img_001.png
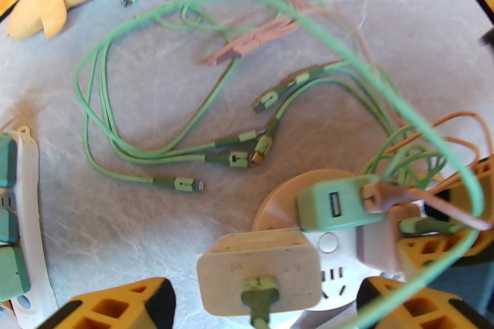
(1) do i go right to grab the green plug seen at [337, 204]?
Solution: yes
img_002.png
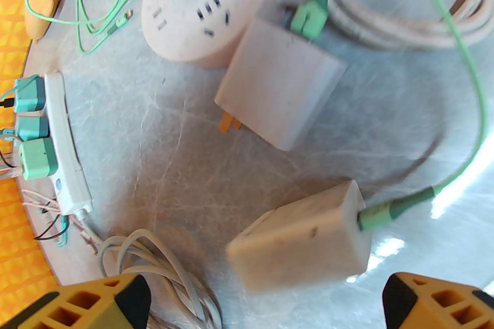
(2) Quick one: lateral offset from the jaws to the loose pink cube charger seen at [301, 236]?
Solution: 2.0 cm right
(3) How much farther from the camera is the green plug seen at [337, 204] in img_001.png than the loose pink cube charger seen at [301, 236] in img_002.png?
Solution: 3.9 cm
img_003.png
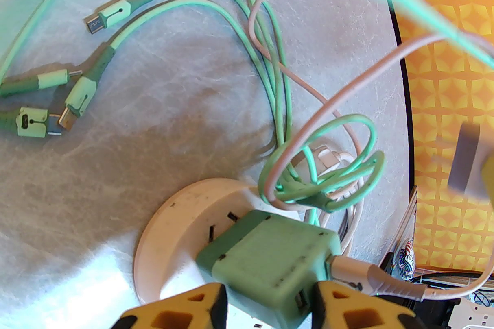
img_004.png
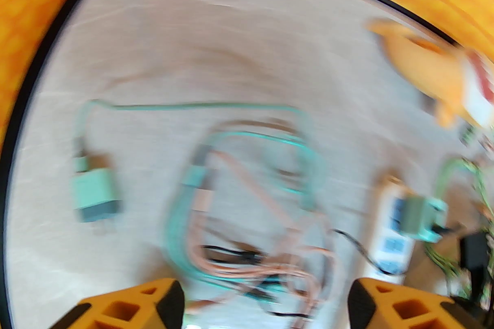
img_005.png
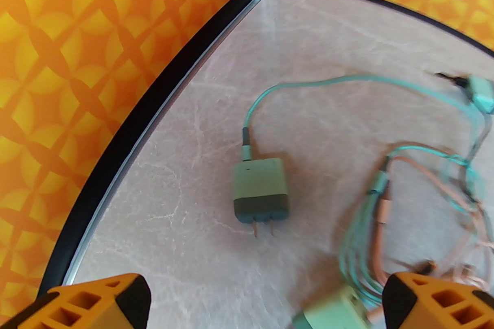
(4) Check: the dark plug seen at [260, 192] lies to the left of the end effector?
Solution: no
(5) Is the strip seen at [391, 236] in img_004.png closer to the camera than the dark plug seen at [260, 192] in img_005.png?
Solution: no
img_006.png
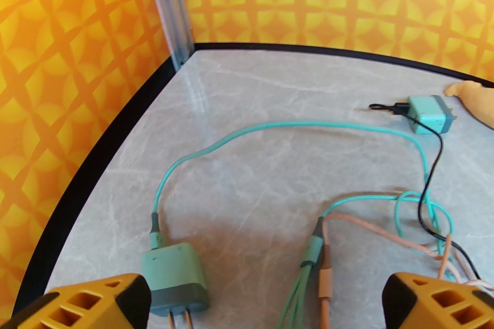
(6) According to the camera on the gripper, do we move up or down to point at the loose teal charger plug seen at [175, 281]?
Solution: down
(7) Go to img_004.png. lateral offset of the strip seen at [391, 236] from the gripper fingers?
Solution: 14.8 cm right
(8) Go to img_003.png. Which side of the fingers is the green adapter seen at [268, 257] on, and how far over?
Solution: 0.9 cm right
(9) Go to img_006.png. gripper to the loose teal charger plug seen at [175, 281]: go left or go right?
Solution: left
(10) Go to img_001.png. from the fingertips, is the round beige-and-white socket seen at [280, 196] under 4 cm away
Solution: no
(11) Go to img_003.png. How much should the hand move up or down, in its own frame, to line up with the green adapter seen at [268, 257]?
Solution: 0.8 cm up
